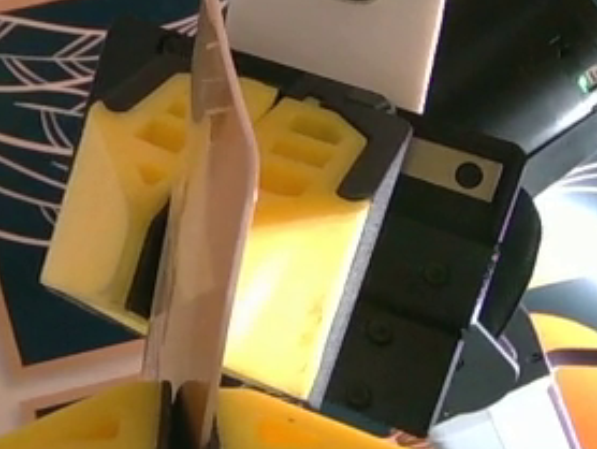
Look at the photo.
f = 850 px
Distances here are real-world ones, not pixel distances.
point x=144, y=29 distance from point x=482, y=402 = 0.188 m
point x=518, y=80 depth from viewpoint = 0.252 m
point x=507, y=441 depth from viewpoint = 0.365 m
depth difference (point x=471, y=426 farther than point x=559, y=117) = 0.092 m
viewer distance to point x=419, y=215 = 0.197 m
